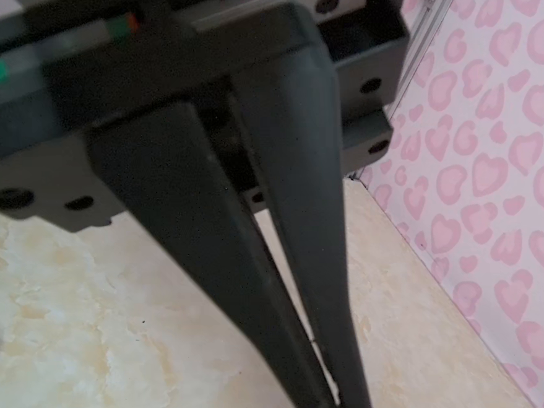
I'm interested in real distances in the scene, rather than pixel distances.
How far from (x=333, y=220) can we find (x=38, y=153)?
0.06m

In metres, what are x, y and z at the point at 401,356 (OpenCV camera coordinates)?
(0.174, 0.191, 0.511)

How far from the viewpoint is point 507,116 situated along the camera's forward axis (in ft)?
2.20

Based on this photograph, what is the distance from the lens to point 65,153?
91 mm

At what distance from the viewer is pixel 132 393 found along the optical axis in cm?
36.5

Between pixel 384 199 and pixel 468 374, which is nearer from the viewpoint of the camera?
pixel 468 374

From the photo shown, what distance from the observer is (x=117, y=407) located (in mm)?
352

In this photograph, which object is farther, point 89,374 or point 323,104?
point 89,374

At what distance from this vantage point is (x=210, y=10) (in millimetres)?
96

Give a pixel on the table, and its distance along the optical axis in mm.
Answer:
[87, 403], 348 mm

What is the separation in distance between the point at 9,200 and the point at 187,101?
0.04 meters

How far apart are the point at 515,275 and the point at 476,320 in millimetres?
104

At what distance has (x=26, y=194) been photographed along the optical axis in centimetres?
9.8

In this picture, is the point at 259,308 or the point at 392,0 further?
the point at 392,0

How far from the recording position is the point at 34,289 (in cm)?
42.1

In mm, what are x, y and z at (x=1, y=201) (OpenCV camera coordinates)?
(-52, 1, 96)

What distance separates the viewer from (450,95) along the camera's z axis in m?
0.78

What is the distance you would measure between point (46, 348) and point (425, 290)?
530mm
